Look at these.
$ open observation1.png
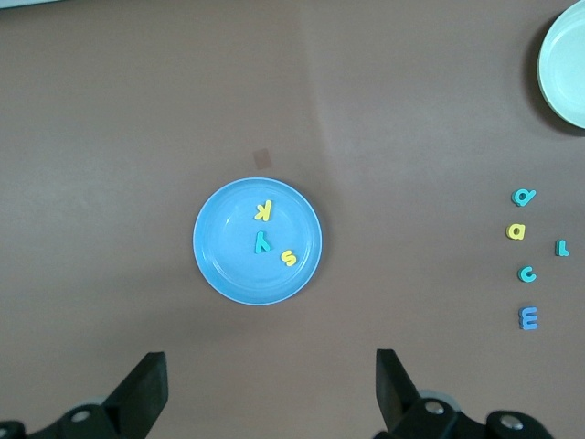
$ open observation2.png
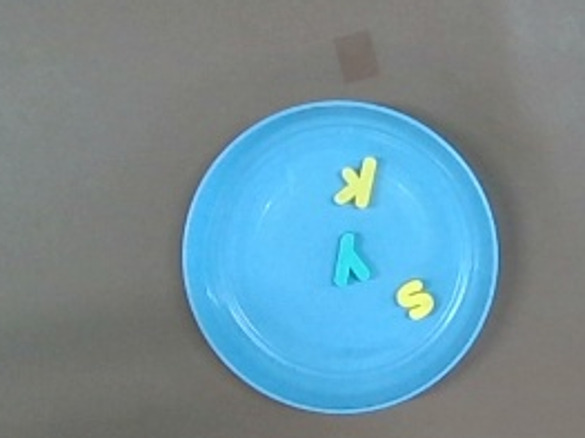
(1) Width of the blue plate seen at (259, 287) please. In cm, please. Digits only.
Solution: 19.9
